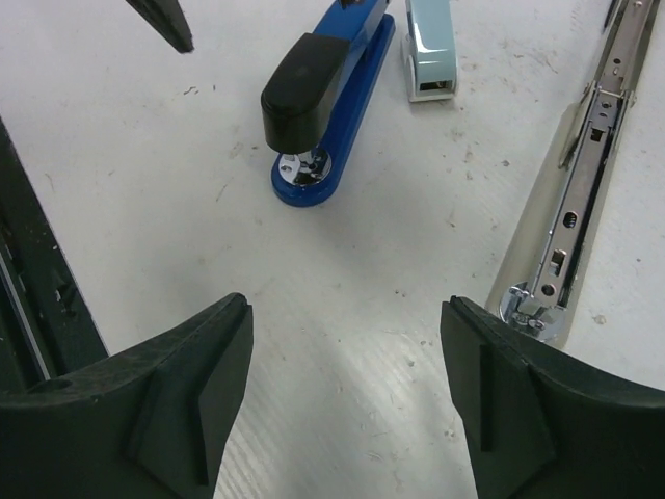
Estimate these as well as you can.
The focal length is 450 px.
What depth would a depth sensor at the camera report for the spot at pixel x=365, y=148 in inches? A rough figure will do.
10

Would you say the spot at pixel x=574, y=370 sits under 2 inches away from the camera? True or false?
false

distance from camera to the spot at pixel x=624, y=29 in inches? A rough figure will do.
10

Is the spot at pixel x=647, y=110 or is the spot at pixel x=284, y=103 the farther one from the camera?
spot at pixel x=647, y=110

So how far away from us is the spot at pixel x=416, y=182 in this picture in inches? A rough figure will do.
10

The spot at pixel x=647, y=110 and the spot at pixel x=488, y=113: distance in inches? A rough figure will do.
4

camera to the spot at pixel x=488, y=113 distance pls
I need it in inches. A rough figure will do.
10

